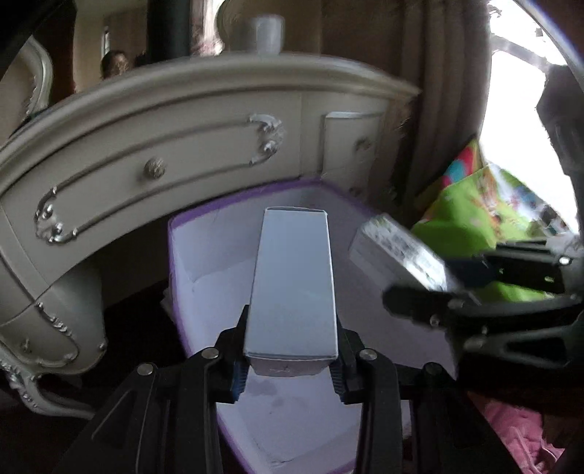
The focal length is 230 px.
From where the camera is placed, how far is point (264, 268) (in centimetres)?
10.1

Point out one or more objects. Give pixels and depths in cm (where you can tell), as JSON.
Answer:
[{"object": "barcode box", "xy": [398, 252]}, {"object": "plain white carton", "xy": [292, 284], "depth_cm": 9.6}, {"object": "white mug", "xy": [268, 33]}]

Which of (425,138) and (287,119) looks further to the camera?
(425,138)

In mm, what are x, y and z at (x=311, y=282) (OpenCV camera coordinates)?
(10, 14, 97)

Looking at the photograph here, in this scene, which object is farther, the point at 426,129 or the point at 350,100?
the point at 426,129

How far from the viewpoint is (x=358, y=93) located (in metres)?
0.324

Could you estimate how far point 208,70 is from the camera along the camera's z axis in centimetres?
18.9

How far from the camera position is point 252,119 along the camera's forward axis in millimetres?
288

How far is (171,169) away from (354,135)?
34.2cm

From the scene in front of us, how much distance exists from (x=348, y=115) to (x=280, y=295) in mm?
394

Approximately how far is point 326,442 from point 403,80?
750 mm

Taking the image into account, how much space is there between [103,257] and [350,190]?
64.0 cm

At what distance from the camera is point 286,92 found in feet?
0.907

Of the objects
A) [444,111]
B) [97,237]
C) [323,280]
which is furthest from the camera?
[444,111]

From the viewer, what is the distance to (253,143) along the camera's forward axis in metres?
0.317

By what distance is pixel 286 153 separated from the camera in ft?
1.161

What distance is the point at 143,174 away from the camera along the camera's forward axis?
25.3cm

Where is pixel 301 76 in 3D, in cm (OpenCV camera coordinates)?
(1.9, -25.0, 25.1)
